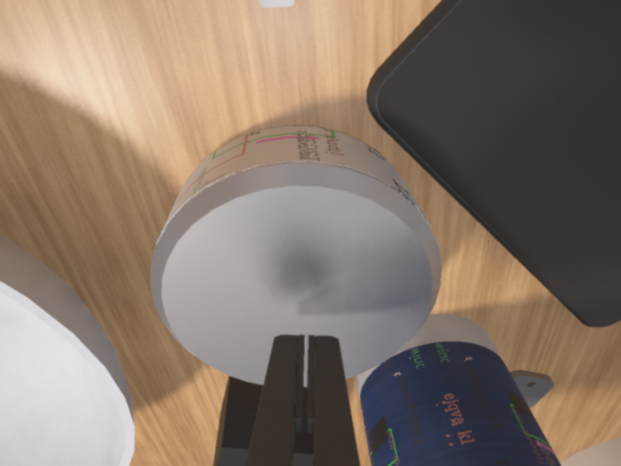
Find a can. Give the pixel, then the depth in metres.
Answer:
[294, 252], 0.105 metres

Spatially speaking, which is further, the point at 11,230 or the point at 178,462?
the point at 178,462

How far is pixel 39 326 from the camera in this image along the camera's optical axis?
6.17 inches

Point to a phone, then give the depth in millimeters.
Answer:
[521, 132], 119 millimeters

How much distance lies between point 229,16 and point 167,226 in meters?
0.06

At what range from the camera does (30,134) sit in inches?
4.69

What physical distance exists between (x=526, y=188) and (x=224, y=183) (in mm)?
96

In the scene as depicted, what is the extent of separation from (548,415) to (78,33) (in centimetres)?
27.1

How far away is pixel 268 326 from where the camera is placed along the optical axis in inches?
4.73

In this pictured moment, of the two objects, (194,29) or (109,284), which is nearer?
(194,29)

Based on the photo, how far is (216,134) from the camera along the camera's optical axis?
0.12 meters

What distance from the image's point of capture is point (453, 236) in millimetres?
149

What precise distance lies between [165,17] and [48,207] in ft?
0.24

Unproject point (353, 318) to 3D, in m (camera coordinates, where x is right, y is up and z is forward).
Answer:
(0.013, -0.026, 0.120)

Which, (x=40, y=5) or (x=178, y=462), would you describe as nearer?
(x=40, y=5)

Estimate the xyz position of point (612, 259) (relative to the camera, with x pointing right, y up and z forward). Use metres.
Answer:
(0.112, -0.010, 0.149)

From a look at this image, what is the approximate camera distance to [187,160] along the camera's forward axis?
126mm

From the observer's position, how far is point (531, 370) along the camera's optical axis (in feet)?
0.65

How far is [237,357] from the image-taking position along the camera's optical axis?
12.7cm
